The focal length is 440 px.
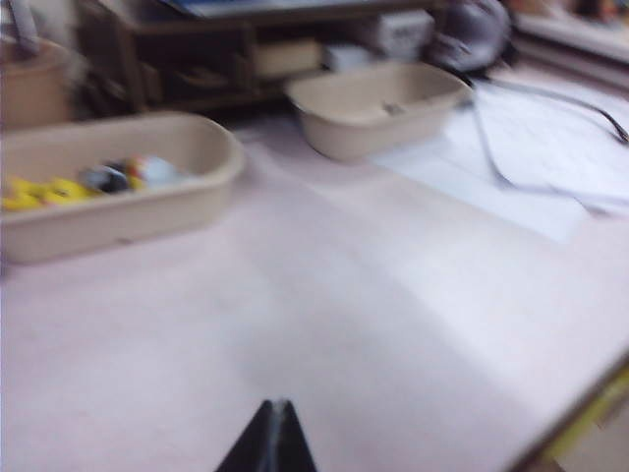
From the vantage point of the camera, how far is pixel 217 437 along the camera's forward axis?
0.211 meters

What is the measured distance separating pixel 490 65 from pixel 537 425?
54.1cm

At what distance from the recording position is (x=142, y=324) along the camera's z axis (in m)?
0.259

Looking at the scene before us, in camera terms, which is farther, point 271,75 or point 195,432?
point 271,75

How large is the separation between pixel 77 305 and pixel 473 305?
24.4cm

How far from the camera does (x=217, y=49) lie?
38.2 centimetres

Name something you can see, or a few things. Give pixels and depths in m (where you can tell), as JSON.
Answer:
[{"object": "yellow doll", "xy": [34, 190], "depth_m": 0.311}, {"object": "cable", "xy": [499, 178]}]

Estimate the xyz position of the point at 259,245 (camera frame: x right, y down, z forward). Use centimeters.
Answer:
(-4.5, 0.6, 32.1)

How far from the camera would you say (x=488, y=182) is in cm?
40.9

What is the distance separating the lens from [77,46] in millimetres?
480

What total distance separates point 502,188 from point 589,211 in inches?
2.81

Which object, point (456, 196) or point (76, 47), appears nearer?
point (456, 196)

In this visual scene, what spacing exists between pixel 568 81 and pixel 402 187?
1.387 ft

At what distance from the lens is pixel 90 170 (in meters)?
0.329

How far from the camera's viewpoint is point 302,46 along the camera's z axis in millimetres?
462

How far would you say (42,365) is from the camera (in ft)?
0.771

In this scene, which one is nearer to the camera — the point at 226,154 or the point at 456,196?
the point at 226,154

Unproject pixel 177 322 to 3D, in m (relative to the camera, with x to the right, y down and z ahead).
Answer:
(-0.085, 0.050, 0.263)
